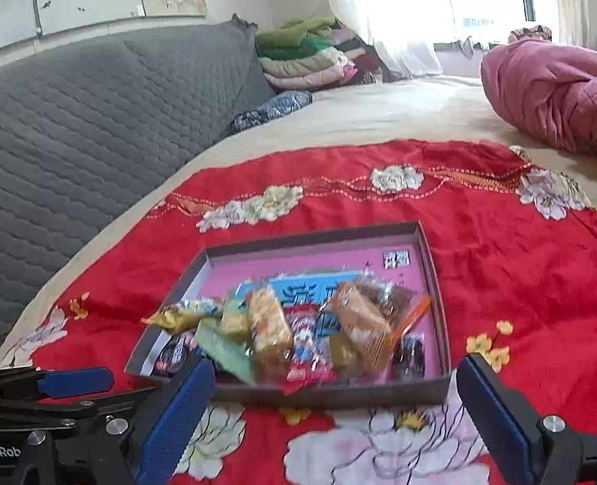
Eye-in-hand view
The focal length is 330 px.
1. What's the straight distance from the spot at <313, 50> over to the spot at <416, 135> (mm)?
Around 1312mm.
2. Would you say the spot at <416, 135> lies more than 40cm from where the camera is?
yes
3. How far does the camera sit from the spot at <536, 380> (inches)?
7.0in.
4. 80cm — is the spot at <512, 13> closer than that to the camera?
no
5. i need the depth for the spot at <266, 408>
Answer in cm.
Looks like 24.2cm.
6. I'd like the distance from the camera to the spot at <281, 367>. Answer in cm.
The spot at <281, 367> sits about 23.9cm away.
